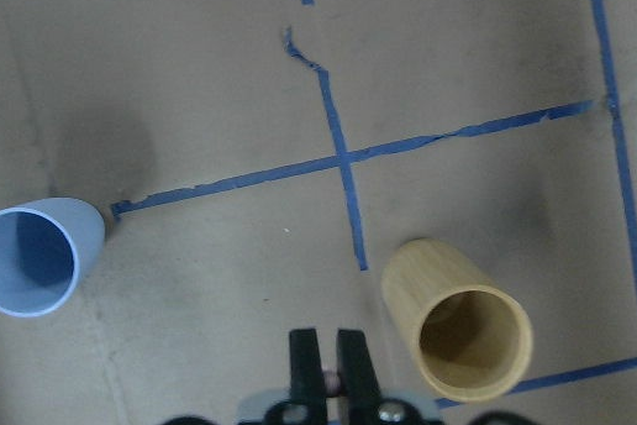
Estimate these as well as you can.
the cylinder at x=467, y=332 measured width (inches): 2.9
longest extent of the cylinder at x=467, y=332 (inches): 5.4
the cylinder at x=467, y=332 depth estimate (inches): 18.2
